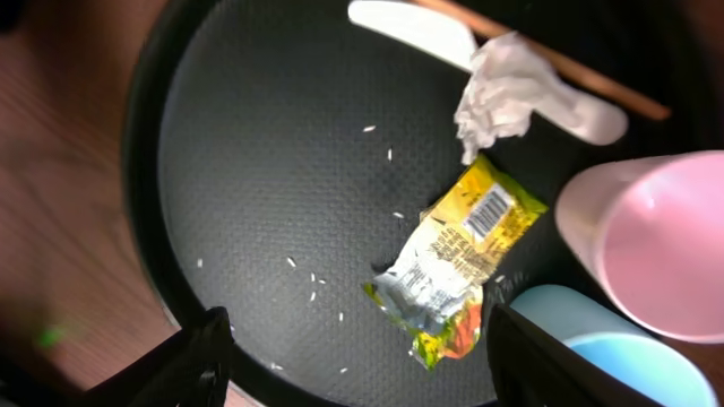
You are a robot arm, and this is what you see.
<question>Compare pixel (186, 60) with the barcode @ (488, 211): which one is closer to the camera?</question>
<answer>The barcode @ (488, 211).</answer>
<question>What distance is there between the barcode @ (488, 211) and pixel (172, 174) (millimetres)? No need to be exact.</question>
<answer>Approximately 217 millimeters.</answer>
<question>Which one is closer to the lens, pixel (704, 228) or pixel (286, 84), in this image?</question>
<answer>Pixel (704, 228).</answer>
